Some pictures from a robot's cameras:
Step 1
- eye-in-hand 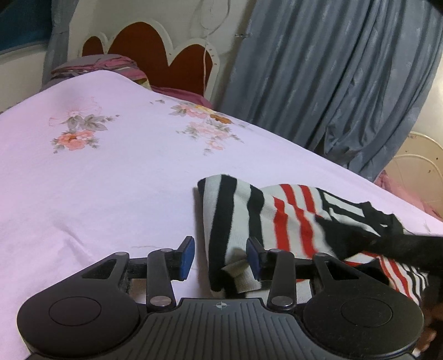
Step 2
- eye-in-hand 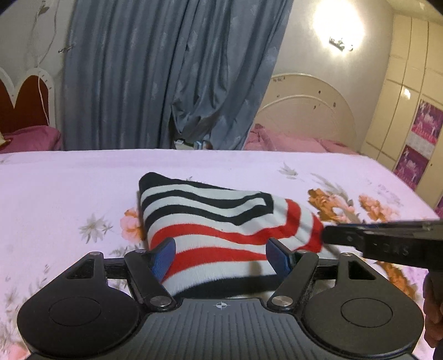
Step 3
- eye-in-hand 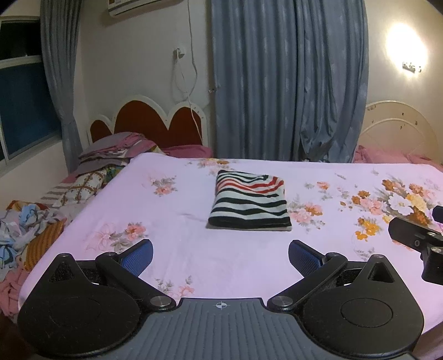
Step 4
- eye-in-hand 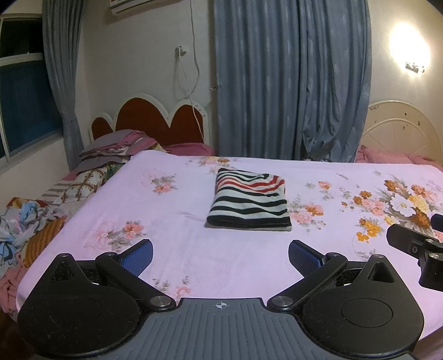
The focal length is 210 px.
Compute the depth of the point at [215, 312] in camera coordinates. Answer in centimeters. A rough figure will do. 6 cm
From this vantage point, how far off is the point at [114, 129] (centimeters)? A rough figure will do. 191 cm
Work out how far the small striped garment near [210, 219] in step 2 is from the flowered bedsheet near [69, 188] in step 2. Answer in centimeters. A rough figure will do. 23 cm
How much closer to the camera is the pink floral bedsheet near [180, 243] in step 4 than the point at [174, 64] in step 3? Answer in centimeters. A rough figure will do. 118 cm
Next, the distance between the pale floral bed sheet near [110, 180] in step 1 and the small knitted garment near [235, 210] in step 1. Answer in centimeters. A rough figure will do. 14 cm
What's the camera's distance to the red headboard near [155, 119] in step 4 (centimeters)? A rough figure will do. 185 cm
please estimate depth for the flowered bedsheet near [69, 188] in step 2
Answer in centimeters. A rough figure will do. 26 cm
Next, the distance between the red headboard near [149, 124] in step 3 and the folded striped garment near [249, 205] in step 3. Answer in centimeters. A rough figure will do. 168 cm
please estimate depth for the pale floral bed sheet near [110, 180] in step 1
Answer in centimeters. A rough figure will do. 21 cm
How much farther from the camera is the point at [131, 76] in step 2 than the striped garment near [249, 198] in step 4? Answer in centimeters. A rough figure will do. 49 cm
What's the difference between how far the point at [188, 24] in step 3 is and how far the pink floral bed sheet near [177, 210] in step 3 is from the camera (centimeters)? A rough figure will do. 85 cm
